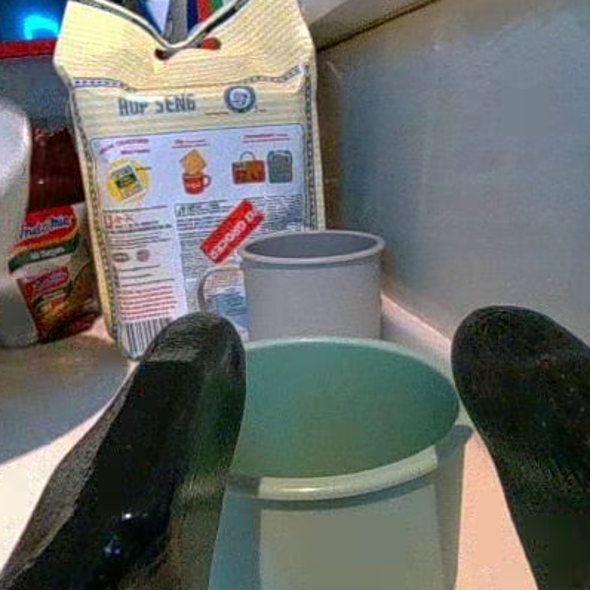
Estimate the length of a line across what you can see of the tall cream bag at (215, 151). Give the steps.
True size ≈ 14.9 cm
Opposite edges: (83, 178), (317, 132)
Size in the image = √((317 - 83)² + (178 - 132)²) = 238 px
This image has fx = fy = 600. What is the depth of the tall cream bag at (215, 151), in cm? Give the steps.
Depth = focal length × true size / size in the image = 600 × 14.9 / 238 = 37.6 cm
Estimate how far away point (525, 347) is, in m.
0.086
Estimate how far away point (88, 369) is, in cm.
39.6
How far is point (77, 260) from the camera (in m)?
0.458
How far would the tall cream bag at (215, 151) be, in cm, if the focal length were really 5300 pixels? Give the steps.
Depth = focal length × true size / size in the image = 5300 × 14.9 / 238 = 331.8 cm
